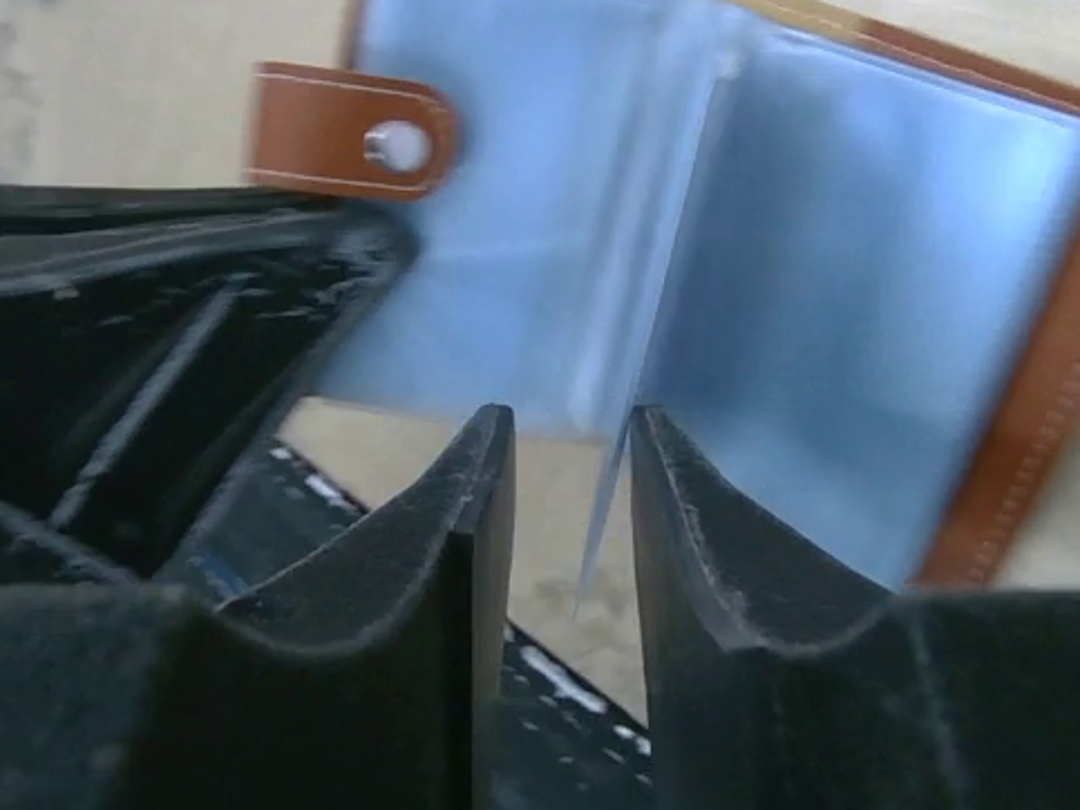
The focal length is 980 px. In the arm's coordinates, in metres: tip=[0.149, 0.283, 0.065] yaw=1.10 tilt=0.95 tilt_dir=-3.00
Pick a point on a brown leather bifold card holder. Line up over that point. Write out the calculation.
Brown leather bifold card holder: pixel (797, 229)
Where the gripper would land: (740, 369)
Gap right in the picture ≈ 0.012 m
Gap up in the picture ≈ 0.027 m
Picture right, in the arm's axes = (cos(yaw), sin(yaw)) = (cos(1.10), sin(1.10)) = (0.454, 0.891)
Picture up, in the arm's axes = (-sin(yaw), cos(yaw)) = (-0.891, 0.454)
Move = gap right * picture right + gap up * picture up = 0.012 * (0.454, 0.891) + 0.027 * (-0.891, 0.454) = (-0.019, 0.023) m
New position = tip + move = (0.149, 0.283) + (-0.019, 0.023) = (0.130, 0.306) m
Distance to move = sqrt((-0.019)^2 + 0.023^2) = 0.030 m
Lined up to begin with (within 0.02 m)? 0.030 >= 0.02, so no
